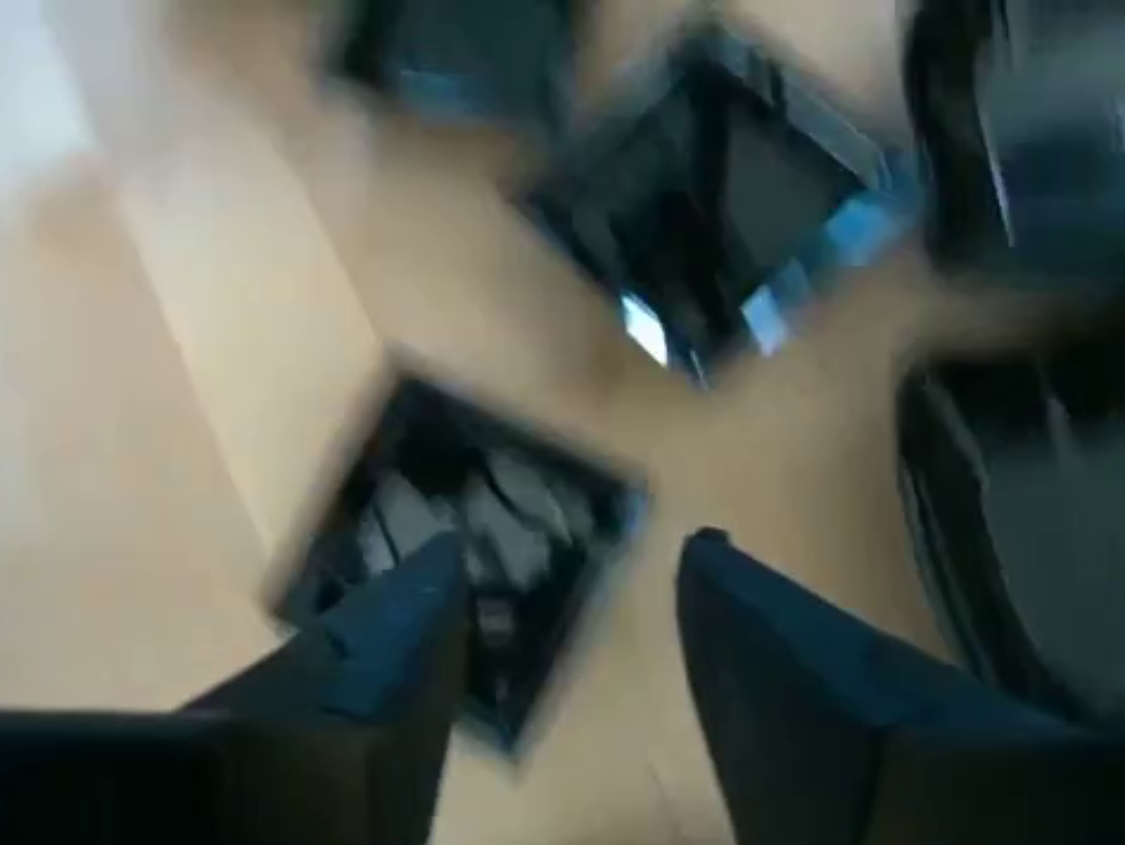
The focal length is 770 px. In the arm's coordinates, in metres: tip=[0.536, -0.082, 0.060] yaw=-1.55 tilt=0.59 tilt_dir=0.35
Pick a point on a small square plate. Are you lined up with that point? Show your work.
Small square plate: pixel (513, 528)
Where the gripper would land: (605, 577)
Gap right in the image: about -0.019 m
Gap up in the image: about 0.010 m
Image right, in the arm's axes = (cos(yaw), sin(yaw)) = (cos(-1.55), sin(-1.55)) = (0.021, -1.000)
Image up, in the arm's axes = (-sin(yaw), cos(yaw)) = (1.000, 0.021)
Move = gap right * image right + gap up * image up = -0.019 * (0.021, -1.000) + 0.010 * (1.000, 0.021) = (0.010, 0.019) m
Goal = tip + move = (0.536, -0.082) + (0.010, 0.019) = (0.546, -0.063) m
Distance to move = sqrt(0.010^2 + 0.019^2) = 0.021 m
Lined up (within 0.02 m)? 0.021 >= 0.02, so no
